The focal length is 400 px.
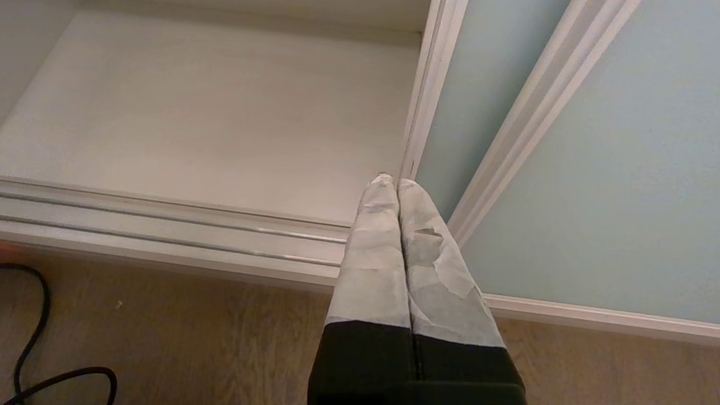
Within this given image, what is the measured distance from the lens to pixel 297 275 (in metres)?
0.686

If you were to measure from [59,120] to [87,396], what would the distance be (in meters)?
0.521

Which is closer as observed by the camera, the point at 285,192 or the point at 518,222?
the point at 518,222

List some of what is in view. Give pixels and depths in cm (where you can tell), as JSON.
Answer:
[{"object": "black cable", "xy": [44, 315]}, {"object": "wood floor", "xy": [206, 339], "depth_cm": 69.1}]

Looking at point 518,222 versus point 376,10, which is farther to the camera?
point 376,10

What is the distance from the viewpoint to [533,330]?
0.735 metres

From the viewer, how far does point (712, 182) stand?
32.2 cm

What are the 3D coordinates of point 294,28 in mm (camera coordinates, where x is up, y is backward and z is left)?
(396, -912, 149)

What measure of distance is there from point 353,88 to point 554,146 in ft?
1.984

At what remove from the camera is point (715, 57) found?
222mm

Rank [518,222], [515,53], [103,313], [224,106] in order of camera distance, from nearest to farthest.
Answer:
[515,53], [518,222], [103,313], [224,106]

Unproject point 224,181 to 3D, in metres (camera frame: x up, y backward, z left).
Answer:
(0.039, -0.739, 0.253)

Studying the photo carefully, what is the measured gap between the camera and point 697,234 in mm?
401

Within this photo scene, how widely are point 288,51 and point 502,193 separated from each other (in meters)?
0.678

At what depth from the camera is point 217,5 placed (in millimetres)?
919

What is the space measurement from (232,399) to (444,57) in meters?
0.634

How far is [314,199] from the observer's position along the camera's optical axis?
0.733m

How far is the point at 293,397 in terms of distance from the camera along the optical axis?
0.660 m
